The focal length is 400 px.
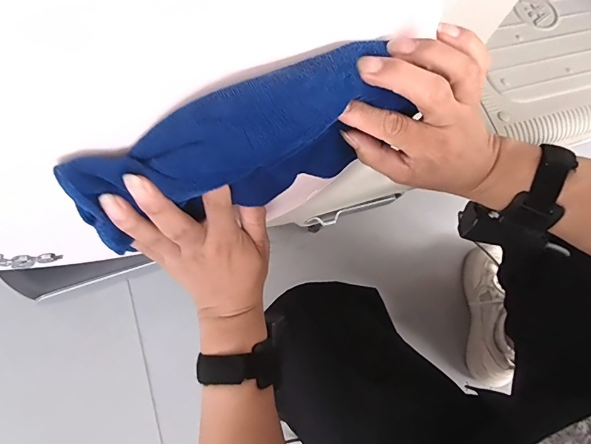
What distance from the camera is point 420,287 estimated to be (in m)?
0.836

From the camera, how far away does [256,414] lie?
0.315 m

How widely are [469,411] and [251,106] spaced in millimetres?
431

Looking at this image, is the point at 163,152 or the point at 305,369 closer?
the point at 163,152

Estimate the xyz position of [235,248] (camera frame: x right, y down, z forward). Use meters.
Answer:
(-0.046, 0.021, 0.308)

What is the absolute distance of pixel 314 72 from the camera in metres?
0.220

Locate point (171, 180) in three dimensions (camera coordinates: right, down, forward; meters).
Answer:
(-0.072, -0.024, 0.233)

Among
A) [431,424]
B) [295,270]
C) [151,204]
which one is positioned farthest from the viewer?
[295,270]

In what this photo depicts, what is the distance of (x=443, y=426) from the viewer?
453 millimetres

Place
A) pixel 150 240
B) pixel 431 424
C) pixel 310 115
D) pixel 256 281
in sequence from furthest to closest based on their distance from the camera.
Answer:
1. pixel 431 424
2. pixel 256 281
3. pixel 150 240
4. pixel 310 115

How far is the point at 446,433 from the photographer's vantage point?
1.472 feet

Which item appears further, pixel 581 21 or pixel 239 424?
pixel 581 21

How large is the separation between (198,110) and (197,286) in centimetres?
16.1

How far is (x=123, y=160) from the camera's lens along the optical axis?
23.8cm

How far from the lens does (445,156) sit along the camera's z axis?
0.880 ft

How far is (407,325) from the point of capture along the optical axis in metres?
0.817

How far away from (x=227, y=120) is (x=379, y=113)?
0.100 meters

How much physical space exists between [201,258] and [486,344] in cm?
62.6

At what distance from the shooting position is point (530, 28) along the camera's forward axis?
0.600 metres

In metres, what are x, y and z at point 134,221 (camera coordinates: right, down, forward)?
(-0.103, -0.001, 0.258)

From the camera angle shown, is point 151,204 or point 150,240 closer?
point 151,204

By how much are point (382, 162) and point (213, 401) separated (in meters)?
0.224

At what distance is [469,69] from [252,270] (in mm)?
205
